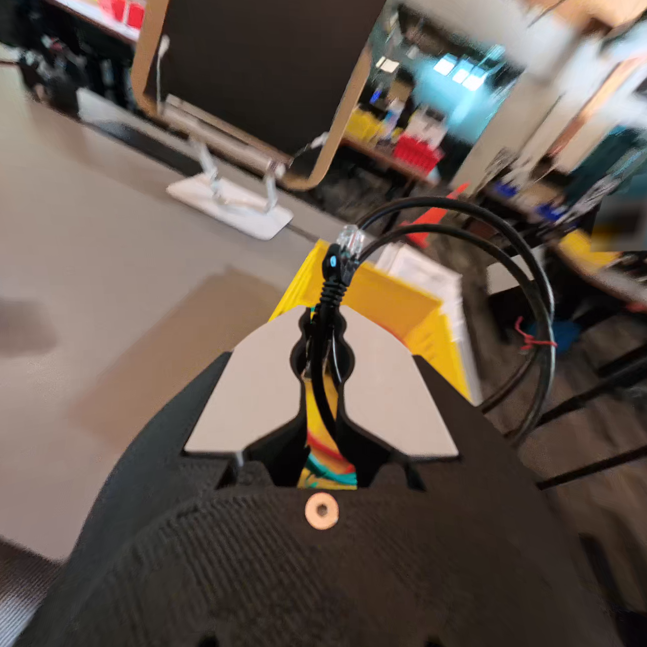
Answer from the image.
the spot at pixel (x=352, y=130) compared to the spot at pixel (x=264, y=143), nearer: The spot at pixel (x=264, y=143).
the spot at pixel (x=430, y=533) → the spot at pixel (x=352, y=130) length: 1949 mm.
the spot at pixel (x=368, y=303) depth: 436 mm.
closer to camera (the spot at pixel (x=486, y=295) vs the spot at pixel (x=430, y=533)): The spot at pixel (x=430, y=533).
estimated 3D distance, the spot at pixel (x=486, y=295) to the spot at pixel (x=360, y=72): 2821 mm.
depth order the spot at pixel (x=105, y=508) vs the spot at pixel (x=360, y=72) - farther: The spot at pixel (x=360, y=72).
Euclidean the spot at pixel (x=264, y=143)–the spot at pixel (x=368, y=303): 306 mm.
